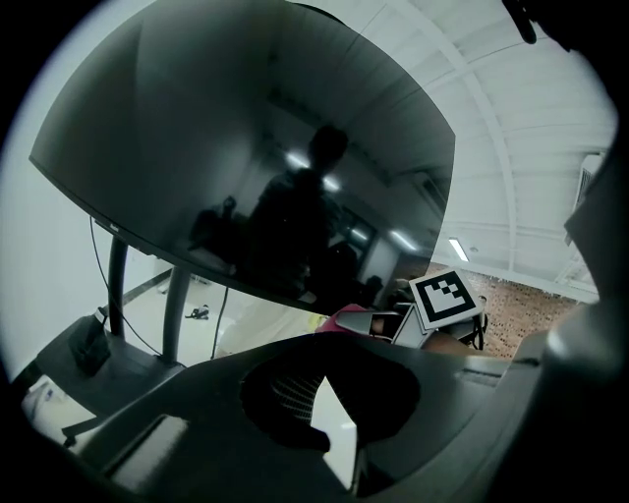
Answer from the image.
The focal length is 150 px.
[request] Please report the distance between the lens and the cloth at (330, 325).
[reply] roughly 21.4 centimeters
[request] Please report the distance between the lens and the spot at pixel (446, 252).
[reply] roughly 372.2 centimeters
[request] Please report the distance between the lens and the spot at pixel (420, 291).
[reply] roughly 15.2 centimeters
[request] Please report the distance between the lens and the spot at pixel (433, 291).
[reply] roughly 14.4 centimeters
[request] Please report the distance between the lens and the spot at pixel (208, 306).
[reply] roughly 141.1 centimeters
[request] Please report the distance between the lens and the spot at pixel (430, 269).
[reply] roughly 415.2 centimeters
